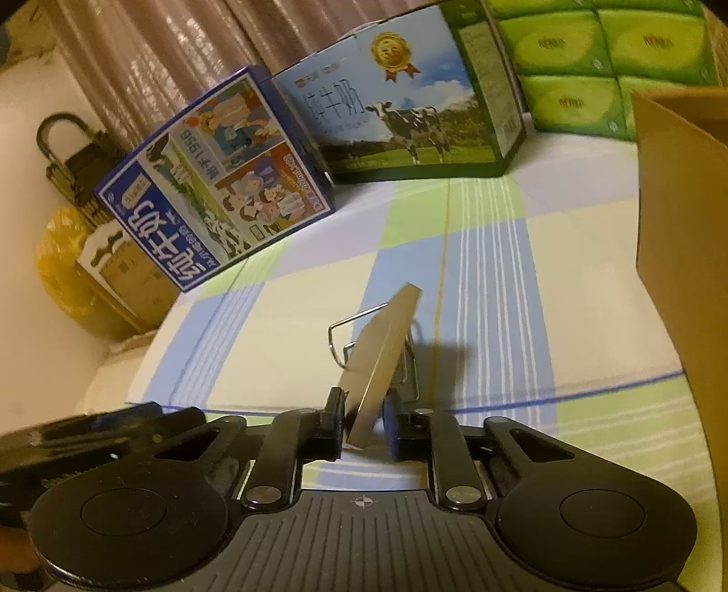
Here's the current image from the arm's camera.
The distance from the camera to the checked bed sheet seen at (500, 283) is 235 mm.
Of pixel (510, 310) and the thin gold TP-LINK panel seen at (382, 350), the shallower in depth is the thin gold TP-LINK panel seen at (382, 350).
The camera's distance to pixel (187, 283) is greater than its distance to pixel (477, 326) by 256 mm.
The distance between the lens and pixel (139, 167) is 341 mm.
